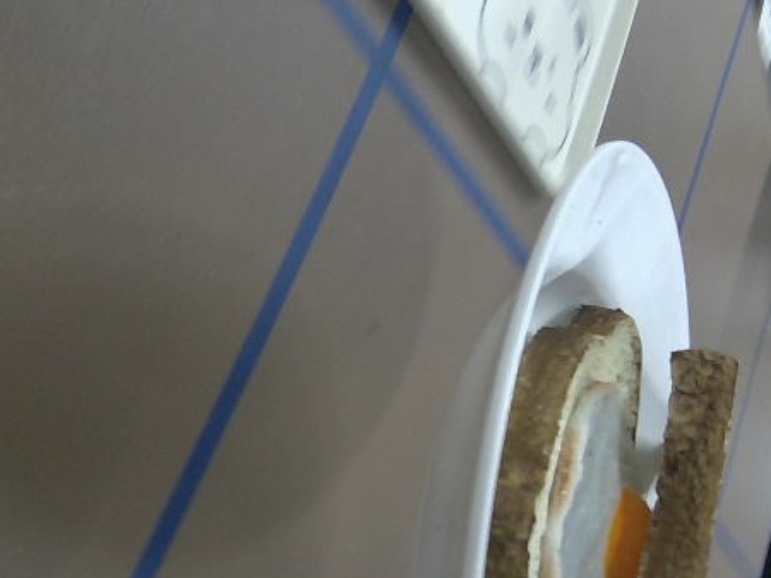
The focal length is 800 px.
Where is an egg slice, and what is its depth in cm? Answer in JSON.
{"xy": [569, 541], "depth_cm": 22.4}
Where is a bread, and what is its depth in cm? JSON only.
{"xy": [698, 541], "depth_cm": 22.8}
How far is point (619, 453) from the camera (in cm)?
24.0
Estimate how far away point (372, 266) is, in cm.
35.4
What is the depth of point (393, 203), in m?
0.36
